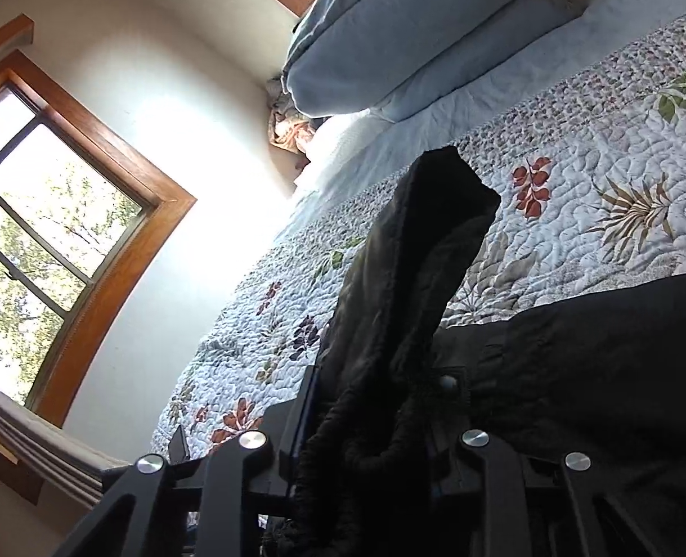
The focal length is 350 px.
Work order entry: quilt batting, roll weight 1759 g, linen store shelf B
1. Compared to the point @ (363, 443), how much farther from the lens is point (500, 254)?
Close to 20.7 centimeters.
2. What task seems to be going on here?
Handling or folding dark clothing on a bed
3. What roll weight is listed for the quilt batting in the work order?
The listed roll weight is 1759 g.
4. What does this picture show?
It shows a black gripper holding dark fabric above a bed with a leaf-patterned quilt, next to a wood-framed window.
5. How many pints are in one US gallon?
8 pints
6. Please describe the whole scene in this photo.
A black two-fingered gripper holds up part of a dark piece of fabric over a bed, with more of the dark fabric lying to the right. The bed has a pale quilt with a leaf pattern in red, brown and green, and blue-grey pillows at its far end. On the left, a wood-framed window in a white wall looks out on sunlit trees.
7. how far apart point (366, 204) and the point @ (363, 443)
Looks like 57.6 centimeters.
